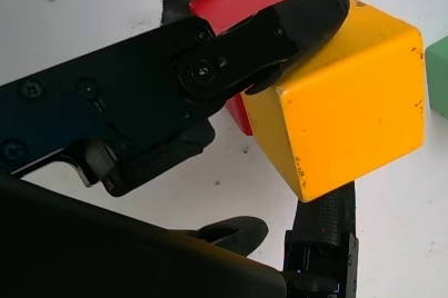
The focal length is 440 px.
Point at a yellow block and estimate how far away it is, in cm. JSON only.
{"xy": [344, 115], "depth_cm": 13.4}
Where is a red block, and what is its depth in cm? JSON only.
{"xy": [230, 3], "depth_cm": 17.5}
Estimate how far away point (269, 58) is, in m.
0.10
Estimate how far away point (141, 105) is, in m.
0.09
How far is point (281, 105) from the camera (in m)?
0.12
